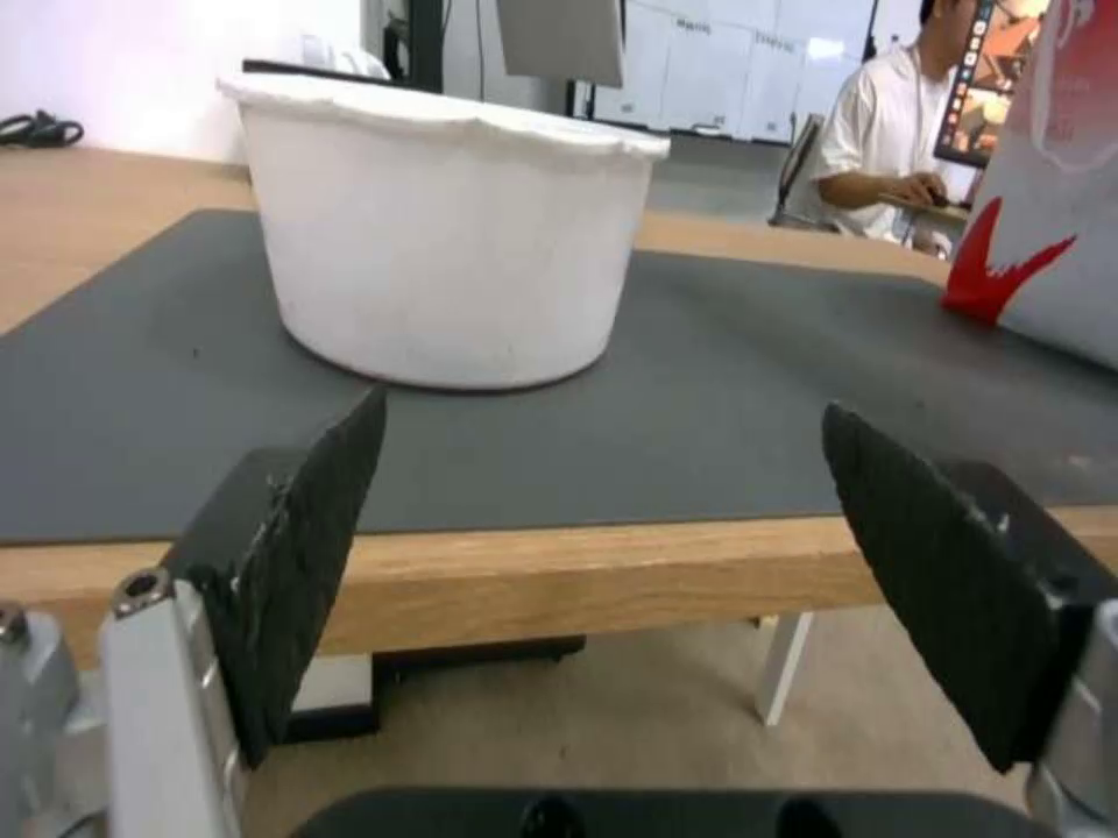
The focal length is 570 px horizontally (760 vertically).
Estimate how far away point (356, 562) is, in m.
0.203
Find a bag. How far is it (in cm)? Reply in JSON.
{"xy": [1047, 233], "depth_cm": 48.0}
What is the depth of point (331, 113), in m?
0.228
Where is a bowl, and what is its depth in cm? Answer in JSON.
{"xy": [450, 251], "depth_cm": 26.2}
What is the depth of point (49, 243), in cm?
39.2
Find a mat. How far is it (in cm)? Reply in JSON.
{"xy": [699, 396], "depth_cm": 34.8}
